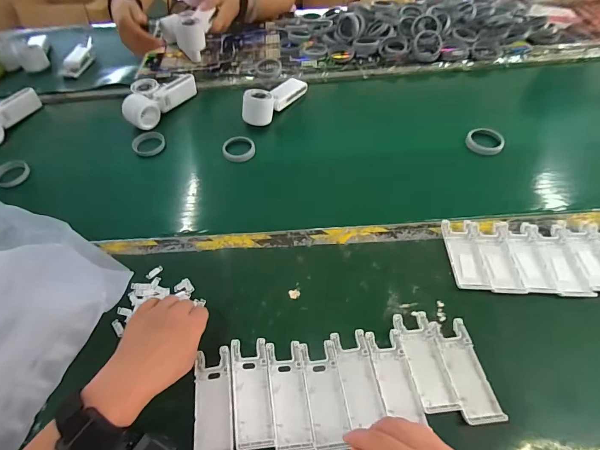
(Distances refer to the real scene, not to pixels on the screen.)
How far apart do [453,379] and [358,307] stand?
4.91 inches

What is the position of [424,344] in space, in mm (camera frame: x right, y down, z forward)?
(143, 139, 406)

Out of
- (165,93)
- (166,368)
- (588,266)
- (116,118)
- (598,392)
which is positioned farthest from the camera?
(116,118)

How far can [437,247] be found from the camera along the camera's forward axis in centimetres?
48.6

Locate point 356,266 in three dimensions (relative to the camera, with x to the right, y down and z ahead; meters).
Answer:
(0.075, 0.057, 0.465)

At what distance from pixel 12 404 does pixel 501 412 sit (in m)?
0.514

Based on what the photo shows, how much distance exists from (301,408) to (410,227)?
29.1 centimetres

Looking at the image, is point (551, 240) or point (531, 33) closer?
point (551, 240)

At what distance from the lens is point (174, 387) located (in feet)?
1.117

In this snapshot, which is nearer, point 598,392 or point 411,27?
point 598,392

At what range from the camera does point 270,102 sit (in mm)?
643

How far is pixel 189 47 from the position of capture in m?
0.716

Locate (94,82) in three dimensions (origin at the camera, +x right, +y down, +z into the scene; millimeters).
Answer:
(-502, -347, 779)

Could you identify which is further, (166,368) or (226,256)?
(226,256)

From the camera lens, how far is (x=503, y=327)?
1.371 ft

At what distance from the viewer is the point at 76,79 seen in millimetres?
757

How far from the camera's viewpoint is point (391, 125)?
1264mm

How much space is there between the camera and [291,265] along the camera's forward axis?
0.464 metres

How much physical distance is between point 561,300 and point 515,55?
614 mm

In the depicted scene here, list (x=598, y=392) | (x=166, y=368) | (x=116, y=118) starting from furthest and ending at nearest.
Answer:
(x=116, y=118) → (x=598, y=392) → (x=166, y=368)

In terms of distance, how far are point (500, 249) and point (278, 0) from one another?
840 mm

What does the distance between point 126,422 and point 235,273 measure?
0.213 meters

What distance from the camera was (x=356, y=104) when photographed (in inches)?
48.00
